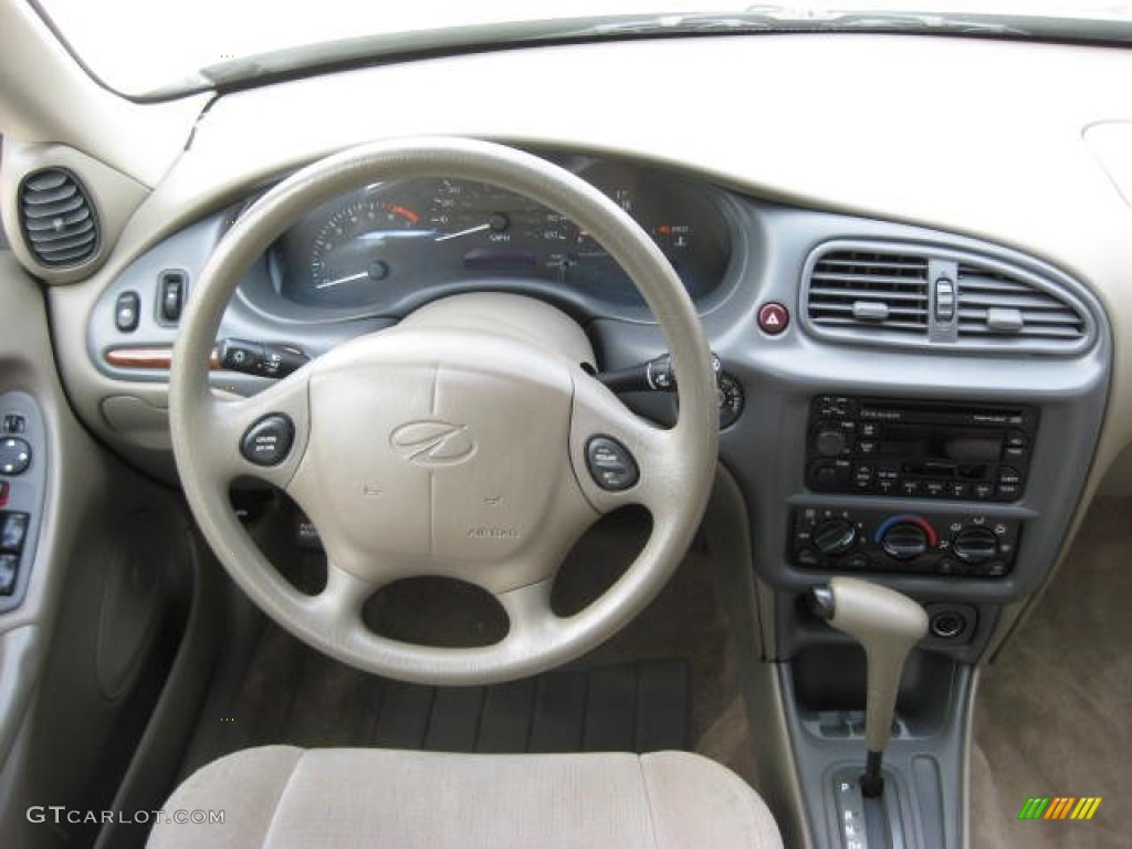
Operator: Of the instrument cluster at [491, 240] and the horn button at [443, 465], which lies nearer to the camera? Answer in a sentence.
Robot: The horn button is closer.
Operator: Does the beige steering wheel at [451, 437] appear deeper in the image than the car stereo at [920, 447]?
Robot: no
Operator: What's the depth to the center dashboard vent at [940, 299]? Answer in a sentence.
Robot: It's roughly 1.33 meters from the lens.
